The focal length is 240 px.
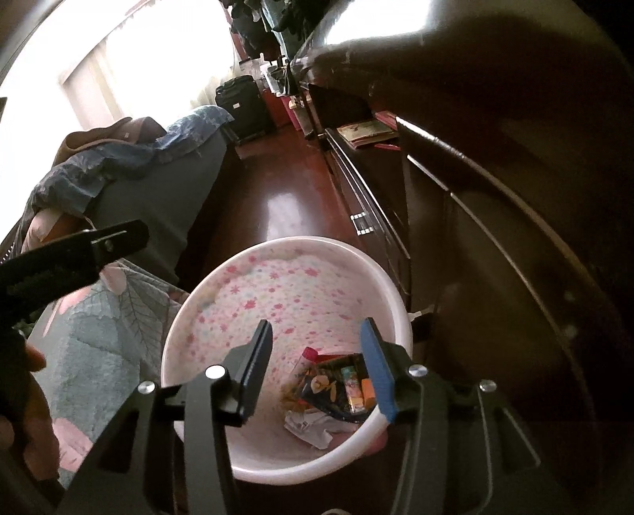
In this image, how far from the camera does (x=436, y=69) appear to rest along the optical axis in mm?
70

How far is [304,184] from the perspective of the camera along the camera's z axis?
129.0 cm

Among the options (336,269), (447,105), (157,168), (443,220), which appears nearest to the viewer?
(447,105)

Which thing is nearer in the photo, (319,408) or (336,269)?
(336,269)

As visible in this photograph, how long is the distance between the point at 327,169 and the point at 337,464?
1.39 metres

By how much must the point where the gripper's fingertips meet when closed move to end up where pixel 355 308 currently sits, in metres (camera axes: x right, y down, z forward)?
(0.041, 0.016, 0.144)

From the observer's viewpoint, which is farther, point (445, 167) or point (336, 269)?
point (336, 269)

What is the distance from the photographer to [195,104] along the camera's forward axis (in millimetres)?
2116

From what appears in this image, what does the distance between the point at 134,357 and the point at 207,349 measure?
11.3 centimetres

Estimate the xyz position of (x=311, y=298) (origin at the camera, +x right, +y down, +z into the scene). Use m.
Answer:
(-0.009, 0.044, 0.300)

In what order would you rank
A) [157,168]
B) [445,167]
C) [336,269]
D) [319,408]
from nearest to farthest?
[445,167] → [336,269] → [319,408] → [157,168]

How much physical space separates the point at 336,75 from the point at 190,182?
3.400ft

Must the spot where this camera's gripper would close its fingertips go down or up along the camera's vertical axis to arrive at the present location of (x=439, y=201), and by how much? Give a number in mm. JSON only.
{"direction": "up", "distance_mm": 72}

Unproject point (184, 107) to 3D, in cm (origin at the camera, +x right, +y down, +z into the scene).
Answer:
(-156.4, -182.3, 209.3)

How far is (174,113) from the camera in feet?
6.90

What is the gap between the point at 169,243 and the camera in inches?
31.36

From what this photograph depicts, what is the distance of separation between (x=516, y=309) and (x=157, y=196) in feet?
3.33

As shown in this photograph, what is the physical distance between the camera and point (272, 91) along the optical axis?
1784mm

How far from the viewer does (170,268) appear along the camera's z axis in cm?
77.4

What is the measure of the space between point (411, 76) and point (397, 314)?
5.66 inches

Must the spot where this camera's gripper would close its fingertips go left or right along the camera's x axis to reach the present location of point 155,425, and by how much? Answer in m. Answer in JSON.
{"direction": "left", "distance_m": 0.048}

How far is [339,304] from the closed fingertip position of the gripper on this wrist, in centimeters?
16.5

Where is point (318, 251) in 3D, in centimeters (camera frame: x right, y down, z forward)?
(0.0, -1.1, 23.4)

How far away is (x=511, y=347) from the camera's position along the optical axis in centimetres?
8.7

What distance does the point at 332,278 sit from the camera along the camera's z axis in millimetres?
255

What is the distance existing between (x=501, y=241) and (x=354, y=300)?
7.55 inches

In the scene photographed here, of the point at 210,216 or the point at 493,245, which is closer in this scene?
the point at 493,245
